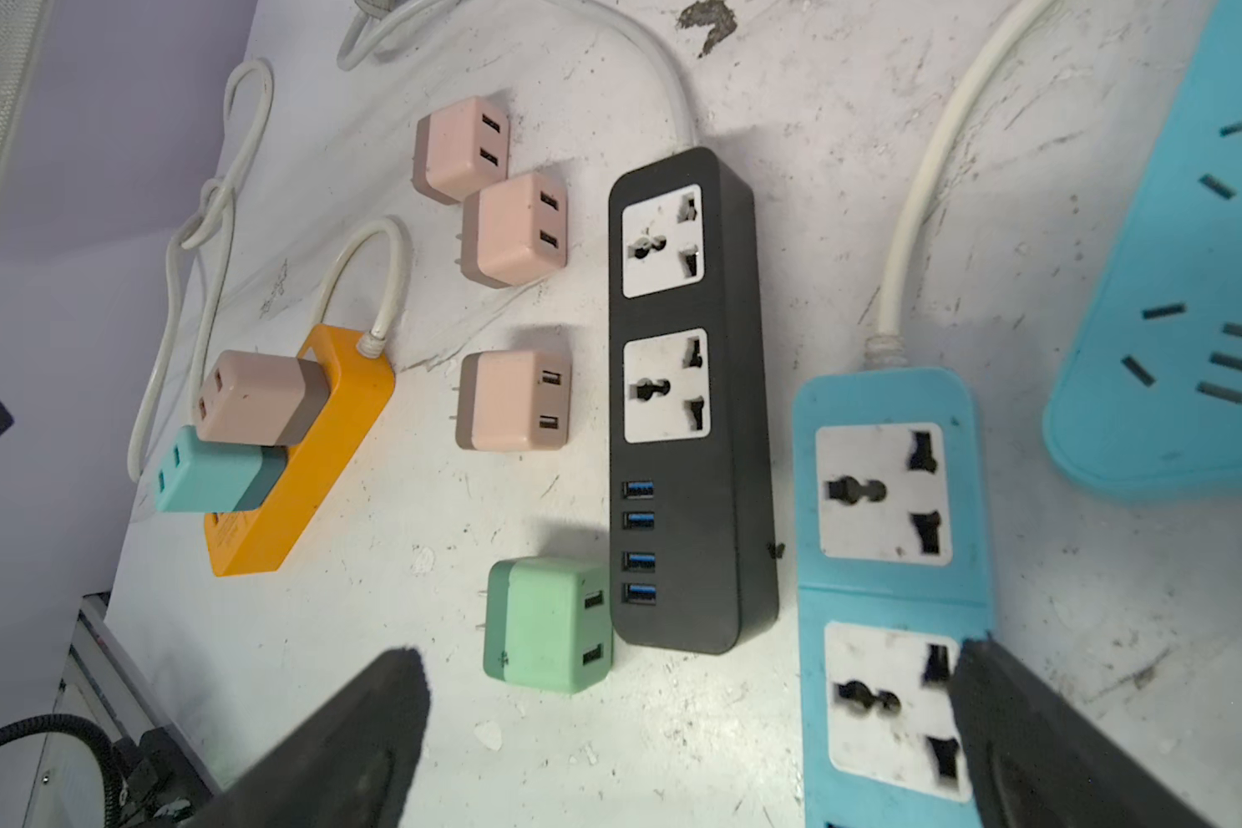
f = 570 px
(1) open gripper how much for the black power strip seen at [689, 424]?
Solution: Somewhere near 0.055 m.
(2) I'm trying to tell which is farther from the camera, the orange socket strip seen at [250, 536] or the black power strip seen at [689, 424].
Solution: The orange socket strip, it's more distant.
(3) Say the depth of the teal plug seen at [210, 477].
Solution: Maybe 0.288 m.
